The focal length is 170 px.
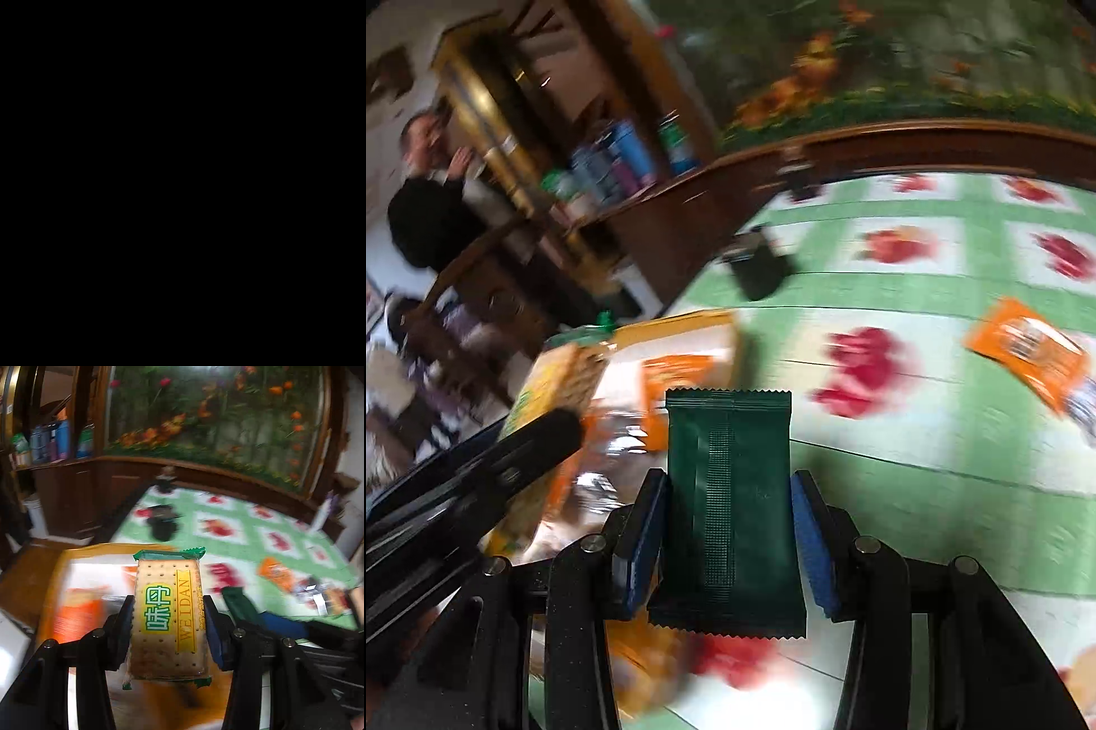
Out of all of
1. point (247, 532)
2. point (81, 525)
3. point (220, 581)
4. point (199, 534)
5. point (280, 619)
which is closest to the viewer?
point (280, 619)

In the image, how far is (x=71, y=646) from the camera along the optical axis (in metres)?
0.064

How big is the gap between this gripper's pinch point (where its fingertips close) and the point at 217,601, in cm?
16.7

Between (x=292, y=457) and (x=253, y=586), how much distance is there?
145.5 centimetres

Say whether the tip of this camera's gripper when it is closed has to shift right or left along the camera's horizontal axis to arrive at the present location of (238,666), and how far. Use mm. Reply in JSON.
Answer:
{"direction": "right", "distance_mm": 35}

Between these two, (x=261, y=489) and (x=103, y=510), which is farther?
(x=103, y=510)

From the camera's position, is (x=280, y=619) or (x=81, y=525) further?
(x=81, y=525)

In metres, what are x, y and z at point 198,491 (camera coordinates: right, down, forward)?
(0.068, -0.224, 0.660)

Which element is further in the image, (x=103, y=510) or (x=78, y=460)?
(x=103, y=510)

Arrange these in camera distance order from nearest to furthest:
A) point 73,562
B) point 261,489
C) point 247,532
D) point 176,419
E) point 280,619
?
point 280,619 → point 73,562 → point 247,532 → point 176,419 → point 261,489

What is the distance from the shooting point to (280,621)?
146mm

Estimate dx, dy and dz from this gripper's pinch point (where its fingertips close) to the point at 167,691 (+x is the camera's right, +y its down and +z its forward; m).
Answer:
(-0.002, 0.119, 0.013)

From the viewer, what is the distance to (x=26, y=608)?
1.282 feet

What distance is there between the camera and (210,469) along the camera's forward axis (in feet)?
3.855

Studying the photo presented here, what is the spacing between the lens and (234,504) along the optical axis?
62.2cm

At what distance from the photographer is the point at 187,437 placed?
1.100 m

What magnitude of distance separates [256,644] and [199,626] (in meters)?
0.039

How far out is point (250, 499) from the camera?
1297 mm

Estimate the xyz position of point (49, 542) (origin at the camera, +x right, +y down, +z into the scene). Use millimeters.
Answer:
(-651, -32, 664)

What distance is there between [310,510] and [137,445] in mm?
1590

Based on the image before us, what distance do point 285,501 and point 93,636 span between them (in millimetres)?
1600

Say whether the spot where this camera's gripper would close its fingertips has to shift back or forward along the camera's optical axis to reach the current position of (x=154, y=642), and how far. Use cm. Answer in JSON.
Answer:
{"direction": "back", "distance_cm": 4.2}

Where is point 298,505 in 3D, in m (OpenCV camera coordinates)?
(1.063, -0.389, 1.275)

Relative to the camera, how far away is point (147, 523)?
0.419 metres

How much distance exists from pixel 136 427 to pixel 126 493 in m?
0.559

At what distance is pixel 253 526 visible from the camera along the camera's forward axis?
1.688 ft

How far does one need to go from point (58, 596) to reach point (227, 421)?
4.637ft
